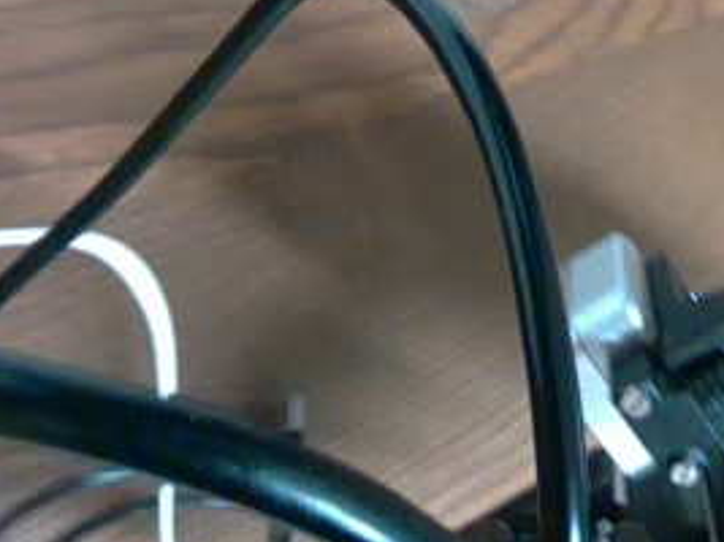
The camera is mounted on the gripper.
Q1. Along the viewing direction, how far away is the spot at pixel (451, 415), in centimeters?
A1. About 38.0 cm

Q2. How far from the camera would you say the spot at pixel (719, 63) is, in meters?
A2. About 0.571 m

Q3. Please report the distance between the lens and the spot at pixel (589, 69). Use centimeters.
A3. About 49.0 cm

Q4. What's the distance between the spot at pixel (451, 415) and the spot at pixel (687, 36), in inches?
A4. About 13.1 in

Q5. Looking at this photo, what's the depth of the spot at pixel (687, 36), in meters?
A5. About 0.556 m

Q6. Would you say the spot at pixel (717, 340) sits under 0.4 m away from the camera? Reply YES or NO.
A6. YES

